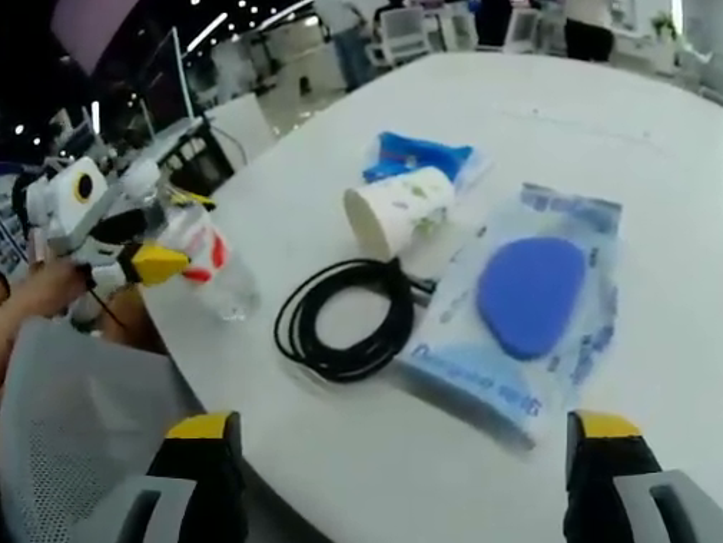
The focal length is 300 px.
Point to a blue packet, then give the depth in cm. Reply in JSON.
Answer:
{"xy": [417, 158], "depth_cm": 33.8}

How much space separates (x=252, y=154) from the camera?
186.1cm

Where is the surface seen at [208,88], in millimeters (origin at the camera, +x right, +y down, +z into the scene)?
(-2496, -2850, 3682)

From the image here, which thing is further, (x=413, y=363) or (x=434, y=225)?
(x=434, y=225)

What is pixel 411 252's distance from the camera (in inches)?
10.59

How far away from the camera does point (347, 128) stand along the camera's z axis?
0.541m

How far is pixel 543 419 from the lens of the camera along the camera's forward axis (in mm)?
131

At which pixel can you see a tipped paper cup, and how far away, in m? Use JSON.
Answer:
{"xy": [398, 211], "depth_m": 0.231}

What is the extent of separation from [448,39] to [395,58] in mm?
1246

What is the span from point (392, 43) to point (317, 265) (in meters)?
2.802

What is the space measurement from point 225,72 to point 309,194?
497.4cm

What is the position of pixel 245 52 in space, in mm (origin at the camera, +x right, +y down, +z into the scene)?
(-1992, -3495, 3682)

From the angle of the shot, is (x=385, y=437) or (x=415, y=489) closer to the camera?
(x=415, y=489)

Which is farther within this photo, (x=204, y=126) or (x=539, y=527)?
(x=204, y=126)

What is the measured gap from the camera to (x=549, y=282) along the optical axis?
0.189 meters

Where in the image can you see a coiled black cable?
[344, 318]

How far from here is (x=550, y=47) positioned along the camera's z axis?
1585 mm

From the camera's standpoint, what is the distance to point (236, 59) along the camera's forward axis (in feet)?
12.053

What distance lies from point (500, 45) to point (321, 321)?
2.348 m

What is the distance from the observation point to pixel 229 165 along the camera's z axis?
2.747 ft

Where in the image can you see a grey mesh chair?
(73, 419)
